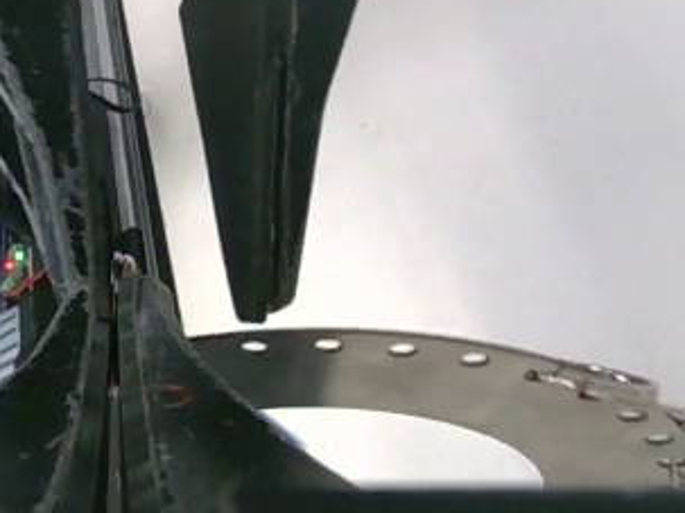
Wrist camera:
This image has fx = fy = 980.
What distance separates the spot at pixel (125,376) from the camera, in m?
0.103 meters
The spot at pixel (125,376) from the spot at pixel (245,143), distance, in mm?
72 millimeters
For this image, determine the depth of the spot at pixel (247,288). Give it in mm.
175 millimeters
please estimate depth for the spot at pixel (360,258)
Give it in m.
0.527 meters
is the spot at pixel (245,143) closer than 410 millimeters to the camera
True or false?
true
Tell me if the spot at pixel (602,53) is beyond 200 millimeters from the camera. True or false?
true
